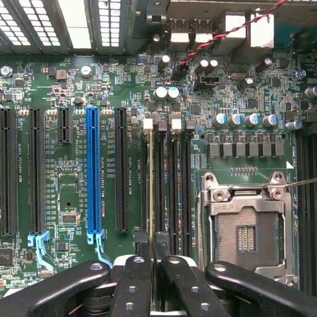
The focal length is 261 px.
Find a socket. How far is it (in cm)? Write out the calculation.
Pixel: (245, 228)
Endpoints: (205, 229), (292, 227)
Span in pixels = sqrt((292 - 205)^2 + (229 - 227)^2) = 87 px
Physical span ≈ 7.0 cm
Depth = focal length * physical span / span in pixels = 261 * 7.0 / 87 = 21.0 cm
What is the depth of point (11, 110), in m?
0.183
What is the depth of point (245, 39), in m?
0.180
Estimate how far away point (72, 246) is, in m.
0.193
